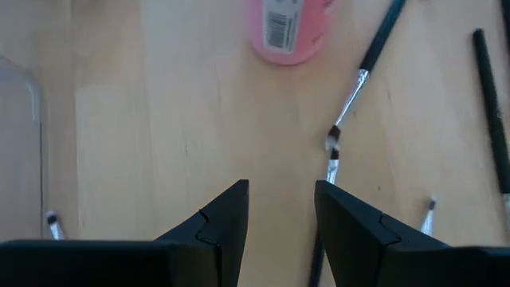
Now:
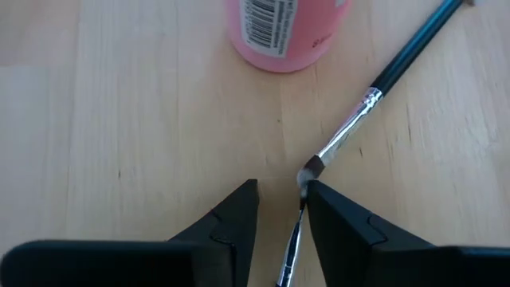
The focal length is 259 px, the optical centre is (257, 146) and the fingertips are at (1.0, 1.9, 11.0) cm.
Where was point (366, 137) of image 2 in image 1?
[360, 103]
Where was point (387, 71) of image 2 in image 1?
[369, 54]
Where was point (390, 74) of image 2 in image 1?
[371, 56]
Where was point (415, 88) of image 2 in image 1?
[390, 64]
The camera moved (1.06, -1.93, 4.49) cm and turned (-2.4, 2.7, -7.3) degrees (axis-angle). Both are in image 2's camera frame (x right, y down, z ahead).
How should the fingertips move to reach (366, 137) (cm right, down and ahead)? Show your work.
Same point in image 1: (360, 103)
Lens distortion: small
Corrected for the turn = (360, 103) rotated by (2.4, -2.7, 7.3) degrees = (352, 105)
Disparity in y = 105 - 137 = -32 px
Pixels from centre = 105 - 146 = -41 px
Depth = (focal length × move down - pixels from centre × move ahead) / disparity = (259 × (-1.93) - (-41) × 4.49) / (-32) = (-499.87 - (-184.09)) / (-32) = -315.78 / (-32) = 9.9 cm
Right of the camera = (x - centre x) × depth / focal length = (366 - 257) × 9.9 / 259 = 4.2 cm
Down from the camera = (y - centre y) × depth / focal length = (137 - 146) × 9.9 / 259 = -0.3 cm
Offset = (right, down, depth) - fingertips = (4.2, -0.3, 9.9) - (1.0, 1.9, 11.0) = (3.2, -2.2, -1.1) cm
Would the fingertips close on that exact spot? no
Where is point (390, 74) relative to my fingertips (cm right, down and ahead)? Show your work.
Same point in image 1: (371, 56)
Lens distortion: small
Corrected for the turn = (371, 56) rotated by (2.4, -2.7, 7.3) degrees = (369, 60)
Disparity in x = 369 - 390 = -21 px
Pixels from centre = 369 - 257 = 112 px
Depth = (focal length × move right - pixels from centre × move ahead) / disparity = (259 × 1.06 - 112 × 4.49) / (-21) = (274.54 - 502.88) / (-21) = -228.34 / (-21) = 10.9 cm
Right of the camera = (x - centre x) × depth / focal length = (390 - 257) × 10.9 / 259 = 5.6 cm
Down from the camera = (y - centre y) × depth / focal length = (74 - 146) × 10.9 / 259 = -3.0 cm
Offset = (right, down, depth) - fingertips = (5.6, -3.0, 10.9) - (1.0, 1.9, 11.0) = (4.6, -4.9, -0.1) cm
Would the fingertips close on that exact spot? no
